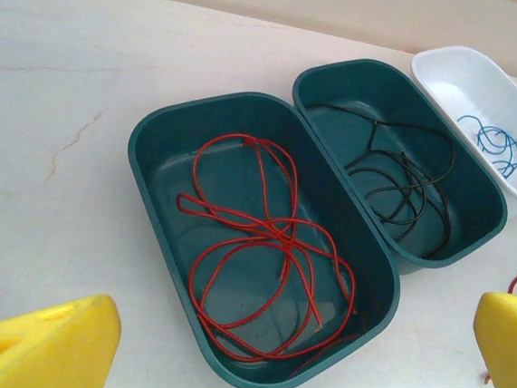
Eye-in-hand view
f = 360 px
Want the dark teal plastic tray at pixel <167, 137> closer to the image centre? Push it from which side, left or right?
Answer:
Left
Which half of a non-mirrored copy of this photo contains the part of the white plastic tray at pixel <464, 82>, left or right?
Answer:
Right
